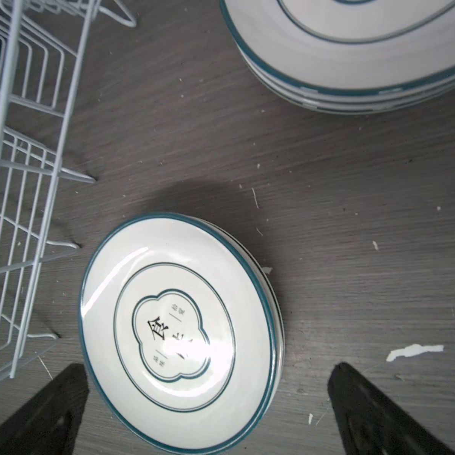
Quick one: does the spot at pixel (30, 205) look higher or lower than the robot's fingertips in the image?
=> higher
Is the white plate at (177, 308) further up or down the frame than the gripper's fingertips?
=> up
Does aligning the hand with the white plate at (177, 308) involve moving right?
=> no
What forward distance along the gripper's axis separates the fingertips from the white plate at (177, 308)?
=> 96 millimeters
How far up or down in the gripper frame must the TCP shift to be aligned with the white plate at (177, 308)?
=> down 58 millimeters
